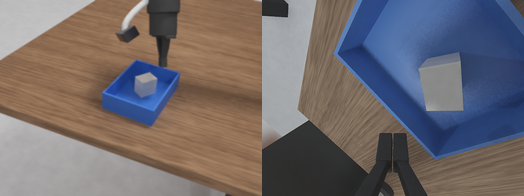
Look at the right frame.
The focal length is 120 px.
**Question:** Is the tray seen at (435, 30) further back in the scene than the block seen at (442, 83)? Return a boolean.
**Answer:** true

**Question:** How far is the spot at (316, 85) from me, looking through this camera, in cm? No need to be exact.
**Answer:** 26cm

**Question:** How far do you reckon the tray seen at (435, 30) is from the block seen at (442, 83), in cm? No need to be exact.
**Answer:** 6cm

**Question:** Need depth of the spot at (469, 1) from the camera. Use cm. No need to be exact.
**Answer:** 11cm

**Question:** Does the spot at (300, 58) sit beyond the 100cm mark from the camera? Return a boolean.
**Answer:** true

